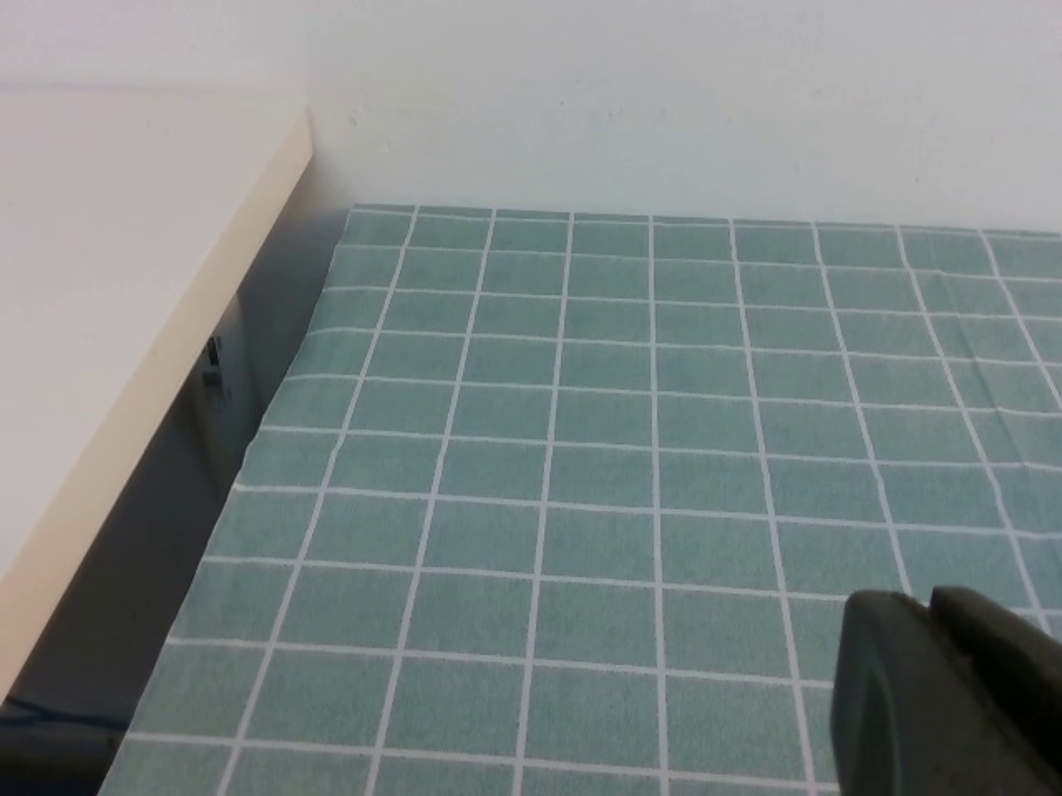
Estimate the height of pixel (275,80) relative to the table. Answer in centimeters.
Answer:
7.1 centimetres
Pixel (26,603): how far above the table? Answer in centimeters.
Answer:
4.4 centimetres
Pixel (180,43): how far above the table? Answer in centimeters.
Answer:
8.9 centimetres
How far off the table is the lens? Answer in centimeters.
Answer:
30.2 centimetres
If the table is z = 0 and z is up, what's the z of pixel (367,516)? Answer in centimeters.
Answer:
0.0 centimetres
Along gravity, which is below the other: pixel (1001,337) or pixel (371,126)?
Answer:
pixel (1001,337)
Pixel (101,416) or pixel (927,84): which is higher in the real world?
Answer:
pixel (927,84)
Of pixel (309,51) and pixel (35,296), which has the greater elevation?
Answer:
pixel (309,51)
